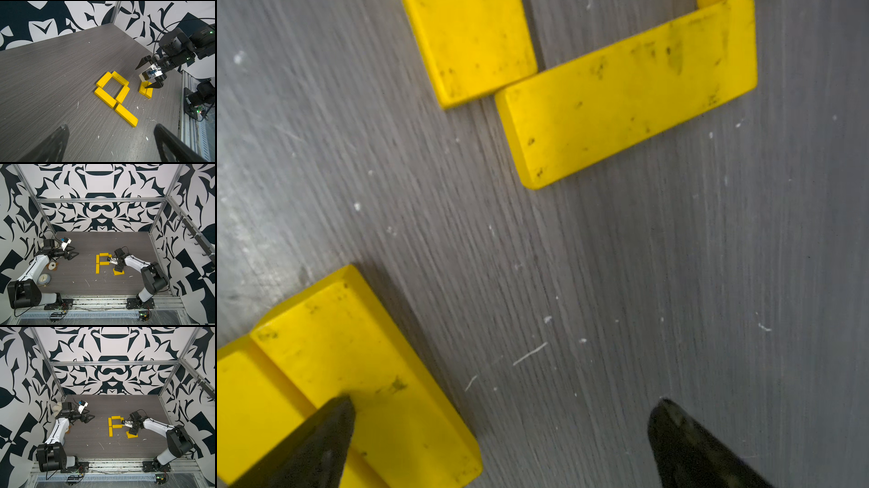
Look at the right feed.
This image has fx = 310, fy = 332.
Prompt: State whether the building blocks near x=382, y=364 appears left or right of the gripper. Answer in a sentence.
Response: With the gripper as reference, the building blocks near x=382, y=364 sits to the left.

